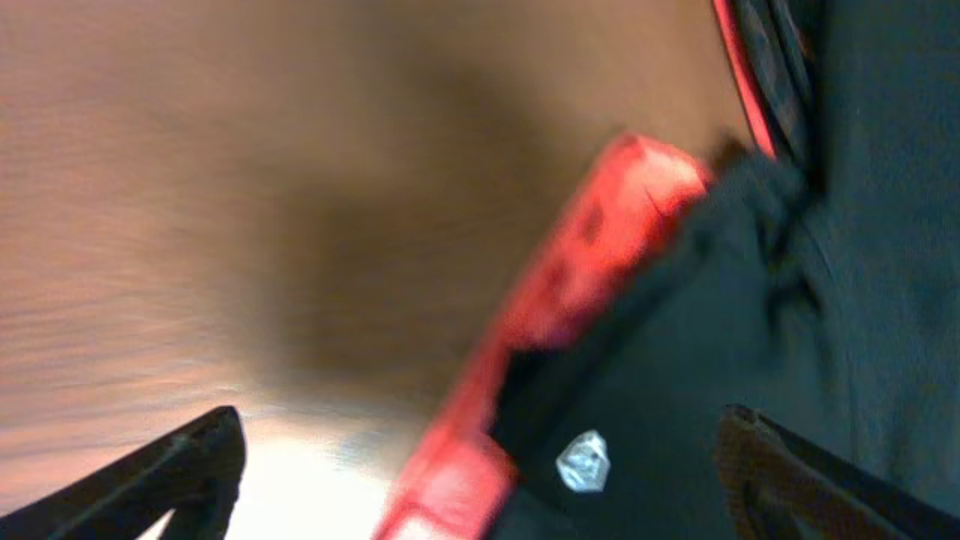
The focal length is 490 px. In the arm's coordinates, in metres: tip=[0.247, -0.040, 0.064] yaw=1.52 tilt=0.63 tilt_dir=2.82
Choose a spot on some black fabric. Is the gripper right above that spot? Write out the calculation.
Black fabric: pixel (788, 317)
Where the gripper would land: (432, 406)
Offset right in the image ≈ 0.138 m
Offset up in the image ≈ 0.033 m
Image right, in the arm's axes = (cos(yaw), sin(yaw)) = (cos(1.52), sin(1.52)) = (0.051, 0.999)
Image up, in the arm's axes = (-sin(yaw), cos(yaw)) = (-0.999, 0.051)
Move = offset right * image right + offset up * image up = 0.138 * (0.051, 0.999) + 0.033 * (-0.999, 0.051) = (-0.026, 0.140) m
Target = tip + move = (0.247, -0.040) + (-0.026, 0.140) = (0.221, 0.100) m
Distance to move = sqrt((-0.026)^2 + 0.140^2) = 0.142 m
Lined up (within 0.02 m)? 0.142 >= 0.02, so no
